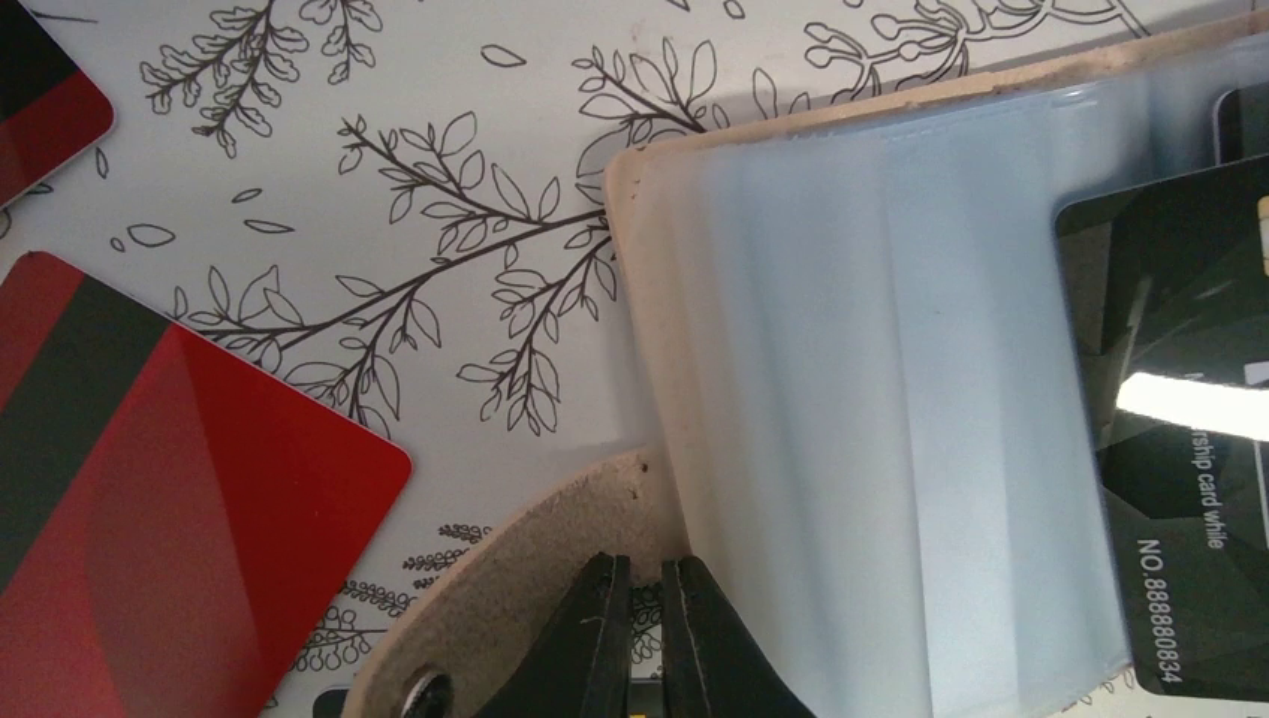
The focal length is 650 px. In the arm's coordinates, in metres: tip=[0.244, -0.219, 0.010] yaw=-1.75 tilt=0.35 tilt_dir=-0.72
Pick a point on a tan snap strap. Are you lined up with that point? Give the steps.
Tan snap strap: pixel (511, 600)
Where the gripper would land: (647, 585)
Error right in the picture ≈ -0.020 m
Error up in the picture ≈ -0.001 m
Picture right, in the arm's axes = (cos(yaw), sin(yaw)) = (cos(-1.75), sin(-1.75)) = (-0.178, -0.984)
Picture up, in the arm's axes = (-sin(yaw), cos(yaw)) = (0.984, -0.178)
Move = error right × picture right + error up × picture up = -0.020 × (-0.178, -0.984) + (-0.001) × (0.984, -0.178) = (0.003, 0.020) m
Target = tip + move = (0.244, -0.219) + (0.003, 0.020) = (0.247, -0.199) m
Distance to move = √(0.003² + 0.020²) = 0.02022 m
Lined up (within 0.02 m)? 0.02022 ≥ 0.02, so no
